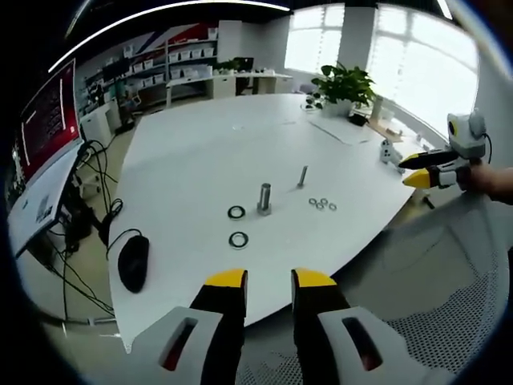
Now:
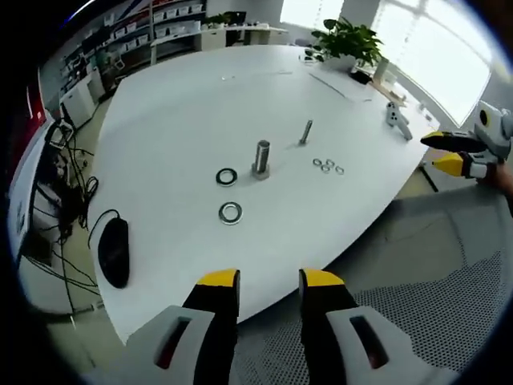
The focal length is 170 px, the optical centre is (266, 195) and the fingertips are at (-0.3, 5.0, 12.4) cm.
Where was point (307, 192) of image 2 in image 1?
[303, 225]
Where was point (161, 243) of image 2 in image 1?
[178, 259]
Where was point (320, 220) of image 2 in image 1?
[314, 248]
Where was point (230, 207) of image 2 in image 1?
[238, 235]
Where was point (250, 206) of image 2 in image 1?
[255, 236]
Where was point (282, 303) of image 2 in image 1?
[281, 315]
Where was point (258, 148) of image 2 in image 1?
[262, 190]
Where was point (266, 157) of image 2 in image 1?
[268, 196]
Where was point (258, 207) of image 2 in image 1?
[262, 237]
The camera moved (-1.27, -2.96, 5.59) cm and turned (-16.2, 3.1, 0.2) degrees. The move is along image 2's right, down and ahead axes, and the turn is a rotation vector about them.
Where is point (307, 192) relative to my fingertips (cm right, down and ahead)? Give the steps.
Same point in image 1: (303, 225)
Lens distortion: too large to triangulate
Depth by eye ≈ 27.6 cm
Right of the camera = (x - centre x) * depth / focal length = (307 - 266) * 27.6 / 170 = 6.7 cm
Down from the camera = (y - centre y) * depth / focal length = (192 - 195) * 27.6 / 170 = -0.5 cm
Offset = (right, down, depth) - fingertips = (6.7, -0.5, 27.6) - (-0.3, 5.0, 12.4) = (7.0, -5.5, 15.2) cm
Would closing now pinch that exact spot? no
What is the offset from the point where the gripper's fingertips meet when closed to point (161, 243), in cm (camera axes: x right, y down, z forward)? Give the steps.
Same point in image 1: (178, 259)
Lens distortion: too large to triangulate
Depth by eye ≈ 20.6 cm
Right of the camera ≈ -15.4 cm
Down from the camera ≈ 7.0 cm
Offset = (right, down, depth) - fingertips = (-15.4, 7.0, 20.6) - (-0.3, 5.0, 12.4) = (-15.1, 2.0, 8.2) cm
Would closing now pinch that exact spot? no
